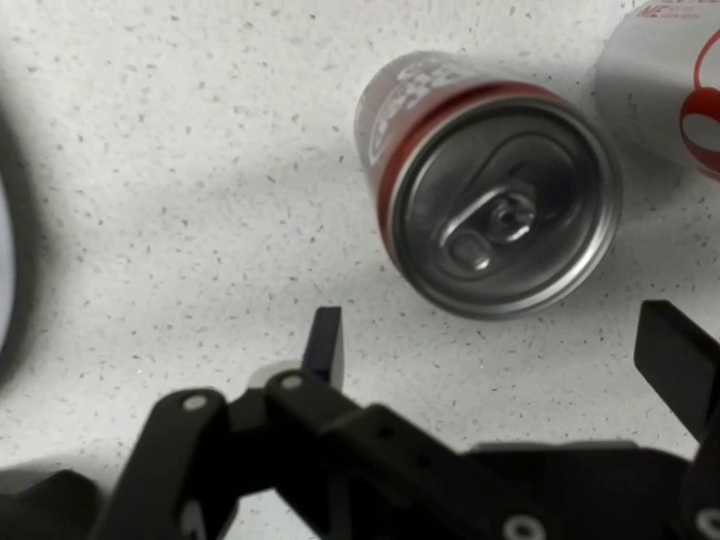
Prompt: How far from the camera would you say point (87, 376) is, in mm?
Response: Estimated at 253 mm.

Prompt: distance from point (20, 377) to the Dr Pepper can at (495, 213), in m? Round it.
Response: They're about 0.23 m apart.

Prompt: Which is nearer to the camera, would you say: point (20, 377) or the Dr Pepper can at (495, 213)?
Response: That would be the Dr Pepper can at (495, 213).

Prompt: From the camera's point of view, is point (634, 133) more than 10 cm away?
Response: yes

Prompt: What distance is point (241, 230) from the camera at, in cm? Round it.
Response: Somewhere near 23 cm.

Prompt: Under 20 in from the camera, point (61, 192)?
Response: yes

